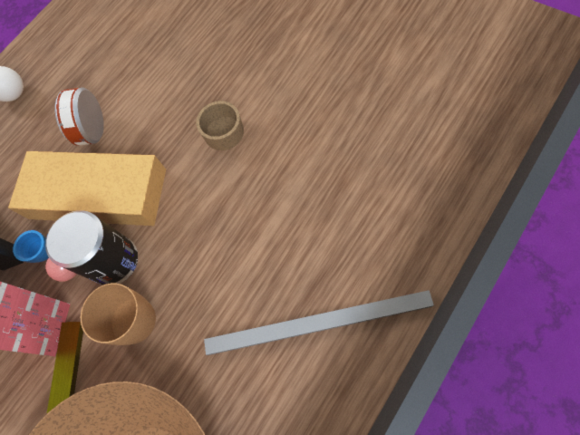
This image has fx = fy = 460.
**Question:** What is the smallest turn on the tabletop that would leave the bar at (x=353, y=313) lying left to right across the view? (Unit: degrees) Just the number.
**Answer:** 11

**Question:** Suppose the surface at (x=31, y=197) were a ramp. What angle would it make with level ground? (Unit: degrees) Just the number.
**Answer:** 0

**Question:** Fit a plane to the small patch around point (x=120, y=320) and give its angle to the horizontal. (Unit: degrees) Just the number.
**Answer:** 0

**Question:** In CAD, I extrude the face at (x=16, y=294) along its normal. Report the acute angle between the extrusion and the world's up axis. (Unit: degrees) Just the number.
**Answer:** 90

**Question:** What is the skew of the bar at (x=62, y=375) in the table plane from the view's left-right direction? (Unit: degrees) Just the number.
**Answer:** 90

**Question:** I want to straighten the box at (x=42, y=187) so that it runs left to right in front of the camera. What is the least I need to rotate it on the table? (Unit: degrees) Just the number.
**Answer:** 6

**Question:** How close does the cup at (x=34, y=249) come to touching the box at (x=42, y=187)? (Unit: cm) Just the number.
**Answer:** 3

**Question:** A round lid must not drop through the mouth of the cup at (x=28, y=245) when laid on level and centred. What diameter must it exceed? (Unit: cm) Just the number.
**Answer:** 4

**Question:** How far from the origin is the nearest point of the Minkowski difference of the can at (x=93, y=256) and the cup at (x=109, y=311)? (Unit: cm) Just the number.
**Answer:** 2

